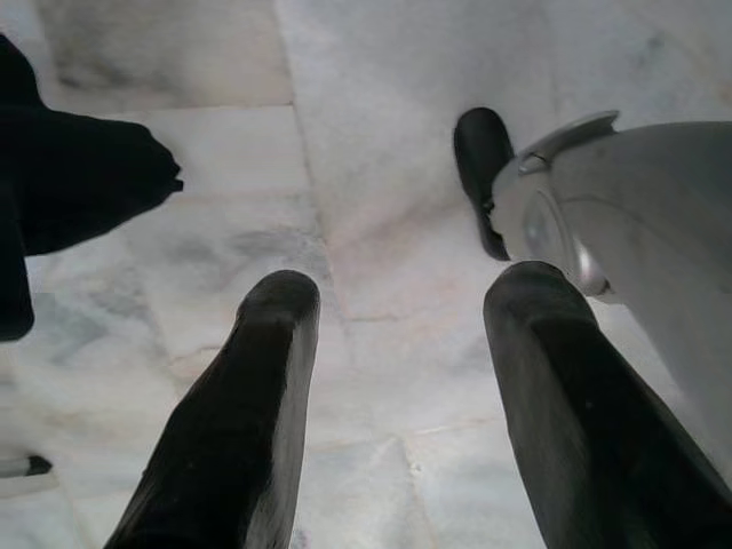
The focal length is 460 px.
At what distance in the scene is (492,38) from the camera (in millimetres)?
547

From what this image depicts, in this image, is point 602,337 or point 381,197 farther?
point 381,197

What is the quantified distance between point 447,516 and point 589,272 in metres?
0.626

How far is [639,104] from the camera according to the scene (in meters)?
0.553

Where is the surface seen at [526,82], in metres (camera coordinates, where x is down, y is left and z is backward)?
(-0.231, -0.193, -0.556)

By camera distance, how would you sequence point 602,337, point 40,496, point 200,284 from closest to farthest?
point 602,337 < point 200,284 < point 40,496

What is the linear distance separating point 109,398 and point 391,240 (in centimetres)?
52.6

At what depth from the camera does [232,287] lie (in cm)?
65.7

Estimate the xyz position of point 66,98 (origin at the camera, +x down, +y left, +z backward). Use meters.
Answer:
(-0.234, 0.403, -0.615)

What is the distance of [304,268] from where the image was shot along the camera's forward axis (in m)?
0.637

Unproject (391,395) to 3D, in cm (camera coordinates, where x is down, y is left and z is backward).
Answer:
(17.8, -3.6, -67.6)

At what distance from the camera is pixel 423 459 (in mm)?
701

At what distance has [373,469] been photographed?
0.714 metres

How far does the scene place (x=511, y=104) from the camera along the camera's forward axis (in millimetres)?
564

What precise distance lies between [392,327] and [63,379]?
0.545 m

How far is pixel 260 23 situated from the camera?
1.846 ft

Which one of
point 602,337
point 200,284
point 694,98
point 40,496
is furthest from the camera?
point 40,496

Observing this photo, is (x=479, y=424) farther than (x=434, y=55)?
Yes

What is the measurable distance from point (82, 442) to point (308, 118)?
65.8cm

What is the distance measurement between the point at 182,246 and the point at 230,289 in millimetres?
91

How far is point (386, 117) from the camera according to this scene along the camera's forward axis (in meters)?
0.577

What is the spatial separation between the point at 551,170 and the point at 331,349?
45.8cm

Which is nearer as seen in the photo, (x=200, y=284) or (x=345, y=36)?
(x=345, y=36)
